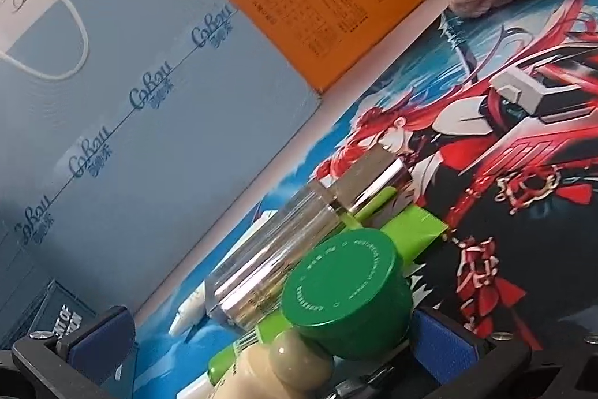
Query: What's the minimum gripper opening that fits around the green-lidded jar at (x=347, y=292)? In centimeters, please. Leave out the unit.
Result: 4.8
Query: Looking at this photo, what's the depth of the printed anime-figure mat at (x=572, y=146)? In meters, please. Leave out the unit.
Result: 0.153
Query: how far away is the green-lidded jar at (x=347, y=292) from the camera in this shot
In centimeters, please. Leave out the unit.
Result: 14.0
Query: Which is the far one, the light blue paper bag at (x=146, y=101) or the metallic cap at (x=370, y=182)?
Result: light blue paper bag
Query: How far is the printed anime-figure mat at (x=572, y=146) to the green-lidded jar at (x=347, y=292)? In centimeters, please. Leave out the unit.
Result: 12.1
